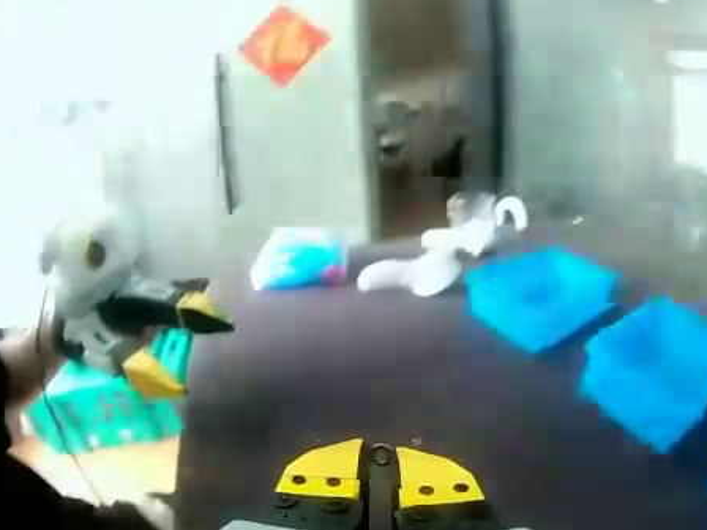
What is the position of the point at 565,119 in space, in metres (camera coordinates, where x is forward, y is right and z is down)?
(0.536, 0.420, -0.310)

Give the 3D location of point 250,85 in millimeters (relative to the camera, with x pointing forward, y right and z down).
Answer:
(1394, -513, -862)

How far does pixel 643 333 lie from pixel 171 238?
74.59 inches

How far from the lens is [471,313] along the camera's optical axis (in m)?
0.382

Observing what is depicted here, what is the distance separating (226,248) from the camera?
167.4 cm

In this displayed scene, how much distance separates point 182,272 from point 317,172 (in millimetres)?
912

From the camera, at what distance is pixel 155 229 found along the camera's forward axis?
158.9 cm

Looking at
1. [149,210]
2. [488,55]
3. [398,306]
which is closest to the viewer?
[398,306]

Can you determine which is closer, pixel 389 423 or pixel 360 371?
pixel 389 423

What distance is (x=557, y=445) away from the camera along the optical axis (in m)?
0.187

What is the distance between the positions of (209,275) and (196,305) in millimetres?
1604

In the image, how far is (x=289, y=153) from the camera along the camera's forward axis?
155.4 cm

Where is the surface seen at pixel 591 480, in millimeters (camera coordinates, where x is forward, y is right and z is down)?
(150, 160, 147)

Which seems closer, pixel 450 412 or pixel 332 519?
pixel 332 519

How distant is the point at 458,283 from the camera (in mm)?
463

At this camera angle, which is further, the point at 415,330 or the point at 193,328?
the point at 415,330

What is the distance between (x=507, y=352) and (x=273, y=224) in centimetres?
150.9

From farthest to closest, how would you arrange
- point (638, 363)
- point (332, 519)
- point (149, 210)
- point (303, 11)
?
point (149, 210)
point (303, 11)
point (638, 363)
point (332, 519)

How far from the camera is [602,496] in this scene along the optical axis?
0.135 m

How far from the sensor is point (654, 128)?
1.146 feet

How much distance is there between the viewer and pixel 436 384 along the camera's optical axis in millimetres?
279

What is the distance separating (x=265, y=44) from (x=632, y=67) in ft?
4.937

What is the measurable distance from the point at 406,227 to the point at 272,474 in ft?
5.255
